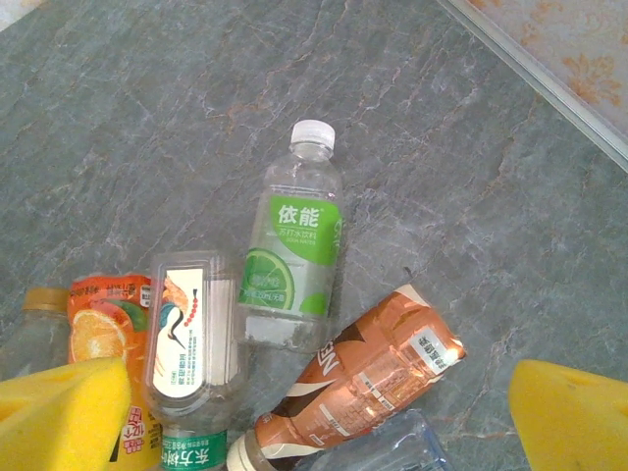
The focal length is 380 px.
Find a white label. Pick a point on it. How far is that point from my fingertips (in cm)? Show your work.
Where the fingertips would meet: pixel (319, 376), depth ≈ 9.3 cm
White label: pixel (178, 375), depth ≈ 23.0 cm
Forward = object depth - fingertip depth = 23.0 - 9.3 = 13.7 cm
Right of the fingertips ≈ -8.5 cm
Down from the fingertips ≈ 5.1 cm
Total distance = √(forward² + right² + down²) = √(13.7² + (-8.5)² + 5.1²) = 16.9 cm
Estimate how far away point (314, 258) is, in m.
0.24
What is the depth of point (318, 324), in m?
0.24
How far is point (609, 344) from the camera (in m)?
0.25
